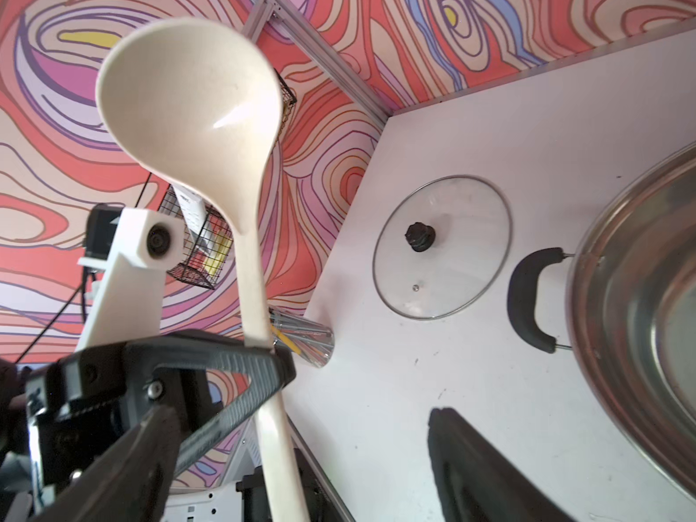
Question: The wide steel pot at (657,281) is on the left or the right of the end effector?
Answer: right

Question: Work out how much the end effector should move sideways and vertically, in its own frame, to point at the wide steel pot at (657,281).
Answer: 333 mm to the right, then 60 mm down

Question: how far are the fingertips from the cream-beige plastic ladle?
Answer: 156 mm

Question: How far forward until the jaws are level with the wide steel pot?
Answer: 185 mm

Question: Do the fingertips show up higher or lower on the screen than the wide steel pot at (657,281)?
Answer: lower

